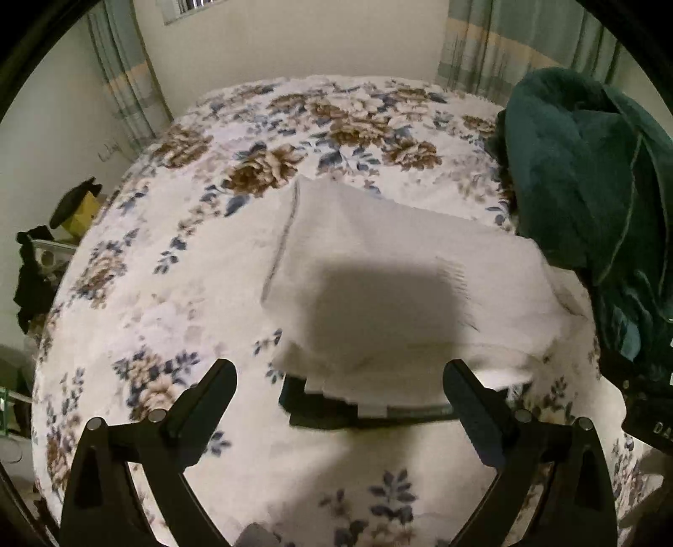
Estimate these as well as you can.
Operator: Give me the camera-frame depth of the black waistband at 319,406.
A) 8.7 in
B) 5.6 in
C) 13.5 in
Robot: A
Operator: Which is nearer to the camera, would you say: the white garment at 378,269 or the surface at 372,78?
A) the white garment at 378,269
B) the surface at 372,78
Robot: A
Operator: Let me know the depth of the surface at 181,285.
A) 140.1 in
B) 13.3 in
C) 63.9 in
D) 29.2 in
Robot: B
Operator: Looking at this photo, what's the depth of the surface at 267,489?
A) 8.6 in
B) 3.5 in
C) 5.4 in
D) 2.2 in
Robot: A
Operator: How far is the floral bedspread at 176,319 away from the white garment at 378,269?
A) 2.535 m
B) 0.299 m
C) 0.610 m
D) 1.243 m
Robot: B
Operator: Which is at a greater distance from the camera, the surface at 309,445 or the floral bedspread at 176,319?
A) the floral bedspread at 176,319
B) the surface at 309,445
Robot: A
